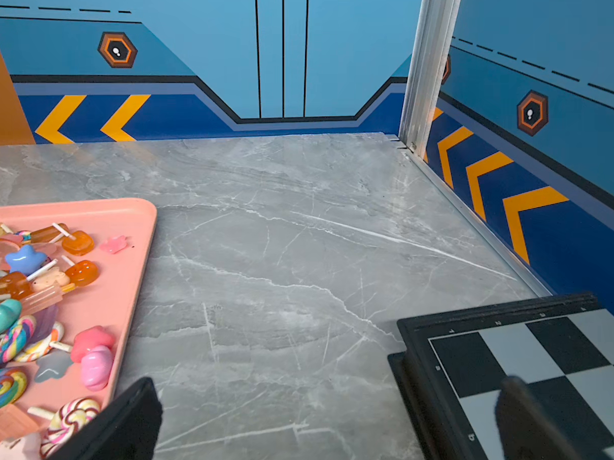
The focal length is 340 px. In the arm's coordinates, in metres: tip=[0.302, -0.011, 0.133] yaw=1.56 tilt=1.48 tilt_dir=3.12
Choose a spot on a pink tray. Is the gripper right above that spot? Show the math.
Pink tray: at (136, 272)
Going straight down, the gripper lands: below the image
Gap right in the image ~ -0.158 m
Gap up in the image ~ 0.162 m
Image right, in the arm's axes = (cos(yaw), sin(yaw)) = (cos(1.56), sin(1.56)) = (0.011, 1.000)
Image up, in the arm's axes = (-sin(yaw), cos(yaw)) = (-1.000, 0.011)
Move = gap right * image right + gap up * image up = -0.158 * (0.011, 1.000) + 0.162 * (-1.000, 0.011) = (-0.164, -0.156) m
Target = tip + move = (0.302, -0.011) + (-0.164, -0.156) = (0.138, -0.167) m
Length of the move = sqrt((-0.164)**2 + (-0.156)**2) = 0.226 m
Lined up (within 0.02 m)? 0.226 >= 0.02, so no
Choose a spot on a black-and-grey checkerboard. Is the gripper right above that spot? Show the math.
Black-and-grey checkerboard: at (589, 378)
Going straight down, the gripper lands: below the image
Gap right in the image ~ 0.159 m
Gap up in the image ~ 0.067 m
Image right, in the arm's axes = (cos(yaw), sin(yaw)) = (cos(1.56), sin(1.56)) = (0.011, 1.000)
Image up, in the arm's axes = (-sin(yaw), cos(yaw)) = (-1.000, 0.011)
Move = gap right * image right + gap up * image up = 0.159 * (0.011, 1.000) + 0.067 * (-1.000, 0.011) = (-0.065, 0.160) m
Target = tip + move = (0.302, -0.011) + (-0.065, 0.160) = (0.237, 0.149) m
Length of the move = sqrt((-0.065)**2 + 0.160**2) = 0.173 m
Lined up (within 0.02 m)? 0.173 >= 0.02, so no
